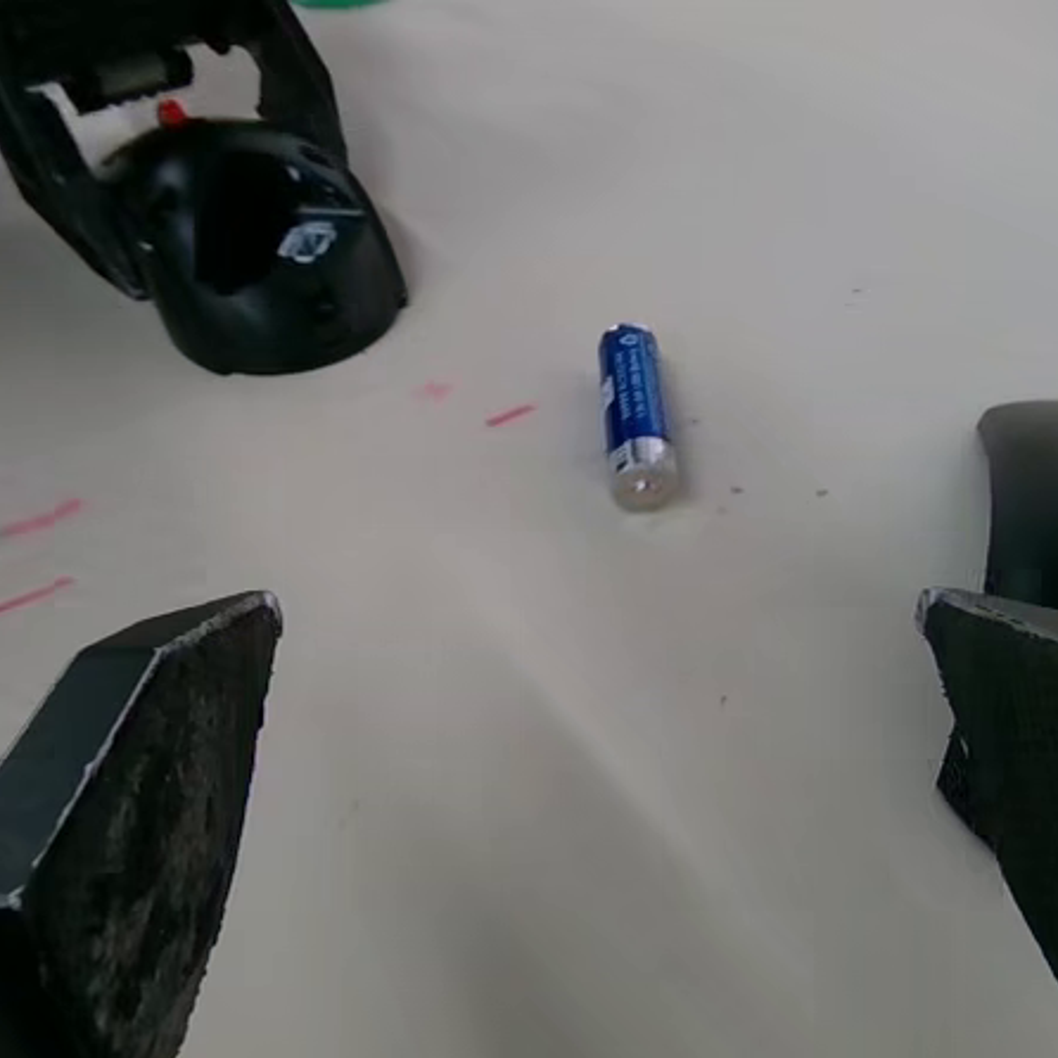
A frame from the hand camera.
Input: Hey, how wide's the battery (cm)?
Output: 1.2
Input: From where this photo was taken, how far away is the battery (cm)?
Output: 18.2
